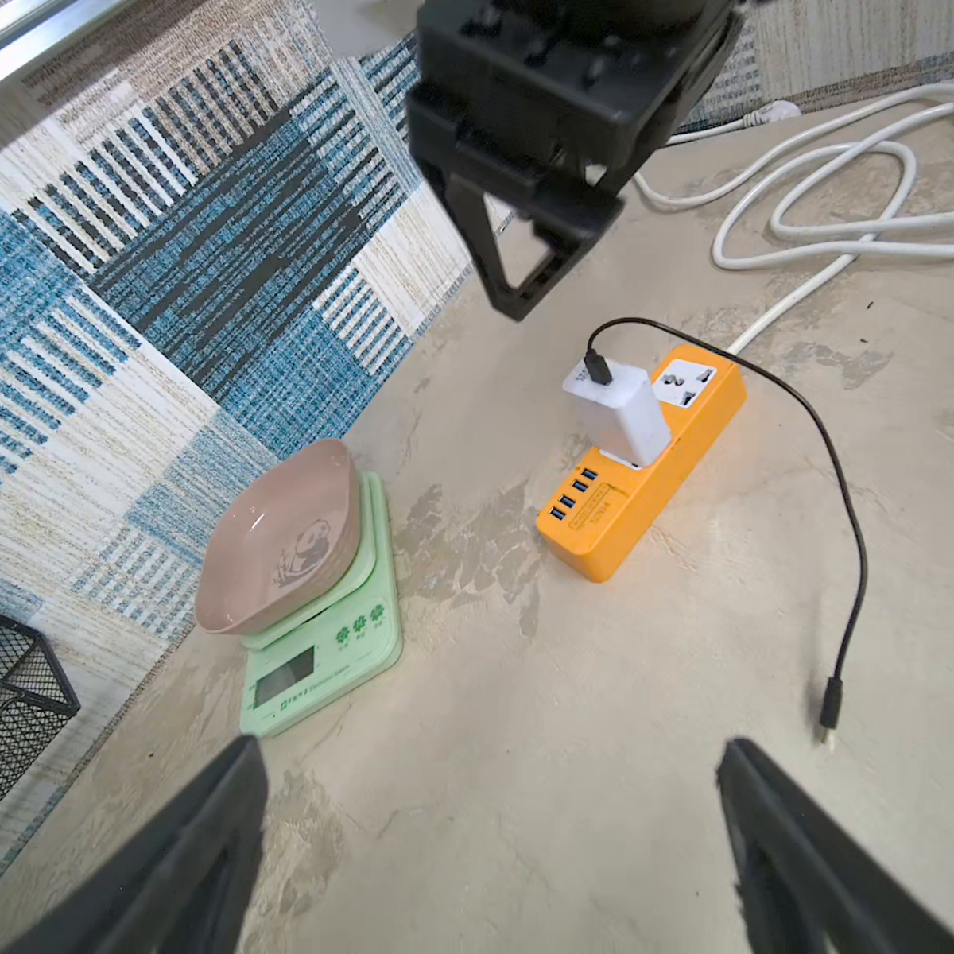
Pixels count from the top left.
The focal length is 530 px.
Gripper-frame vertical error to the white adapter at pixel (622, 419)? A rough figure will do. The TCP, moving up or down in the gripper frame to center on the white adapter at pixel (622, 419), needs to go 3 centimetres down.
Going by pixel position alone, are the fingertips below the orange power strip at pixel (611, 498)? Yes.
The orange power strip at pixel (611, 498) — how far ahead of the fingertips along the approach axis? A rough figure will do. Along where the gripper points, the separation between its tips and the orange power strip at pixel (611, 498) is 21 centimetres.
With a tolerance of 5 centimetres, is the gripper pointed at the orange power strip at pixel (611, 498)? No.
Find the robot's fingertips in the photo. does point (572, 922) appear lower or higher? In the photo, point (572, 922) appears lower than the robot's fingertips.
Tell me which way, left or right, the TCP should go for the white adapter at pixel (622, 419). To center on the white adapter at pixel (622, 419), the arm must translate right.
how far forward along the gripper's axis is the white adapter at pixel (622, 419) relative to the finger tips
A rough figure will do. The remaining forward travel before the fingers are even with the white adapter at pixel (622, 419) is 21 centimetres.
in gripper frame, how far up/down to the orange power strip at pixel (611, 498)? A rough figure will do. The gripper's vertical error to the orange power strip at pixel (611, 498), expressed in its own frame, is 7 centimetres down.
